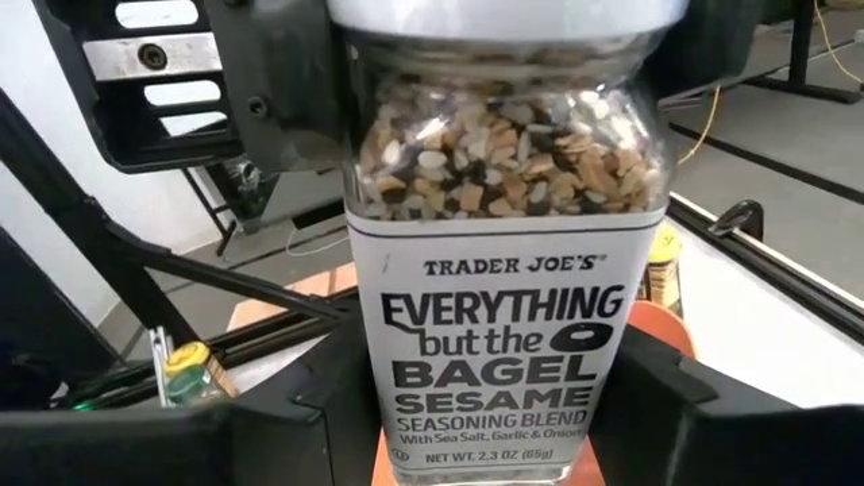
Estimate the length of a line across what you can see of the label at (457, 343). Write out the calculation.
Physical span ≈ 4.1 cm
Edge pixels: (369, 345), (619, 341)
Span in the image = √((619 − 369)² + (345 − 341)²) = 250 px
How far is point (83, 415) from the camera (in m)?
0.03
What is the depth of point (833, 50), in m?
2.80
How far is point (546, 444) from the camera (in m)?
0.09
